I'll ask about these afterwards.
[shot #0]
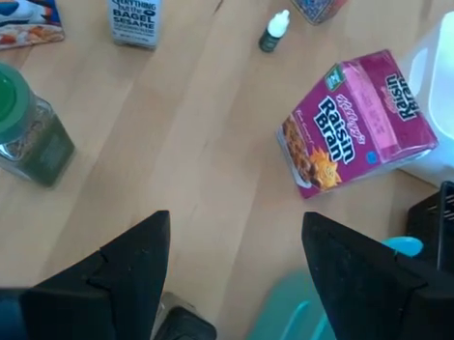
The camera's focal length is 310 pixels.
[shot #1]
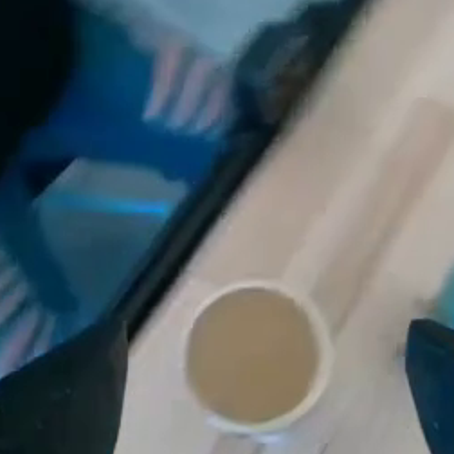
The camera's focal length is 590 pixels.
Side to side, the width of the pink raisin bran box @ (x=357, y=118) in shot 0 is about 7.2 cm.
